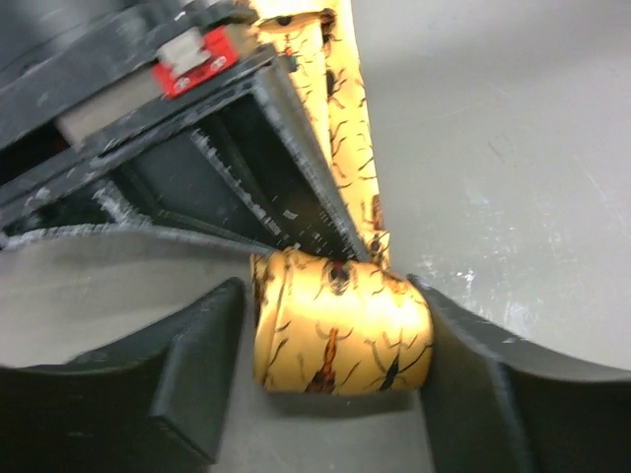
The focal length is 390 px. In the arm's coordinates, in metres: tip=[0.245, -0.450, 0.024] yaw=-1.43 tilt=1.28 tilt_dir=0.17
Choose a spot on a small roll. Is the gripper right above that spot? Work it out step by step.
Small roll: pixel (345, 327)
Where the gripper would land: (323, 286)
Error right in the image ≈ 0.011 m
Error up in the image ≈ -0.021 m
Image right, in the arm's axes = (cos(yaw), sin(yaw)) = (cos(-1.43), sin(-1.43)) = (0.140, -0.990)
Image up, in the arm's axes = (-sin(yaw), cos(yaw)) = (0.990, 0.140)
Move = error right × image right + error up × image up = 0.011 × (0.140, -0.990) + (-0.021) × (0.990, 0.140) = (-0.019, -0.014) m
Goal = tip + move = (0.245, -0.450) + (-0.019, -0.014) = (0.226, -0.464) m
Length of the move = √((-0.019)² + (-0.014)²) = 0.024 m
Lined up (within 0.02 m)? 0.024 ≥ 0.02, so no
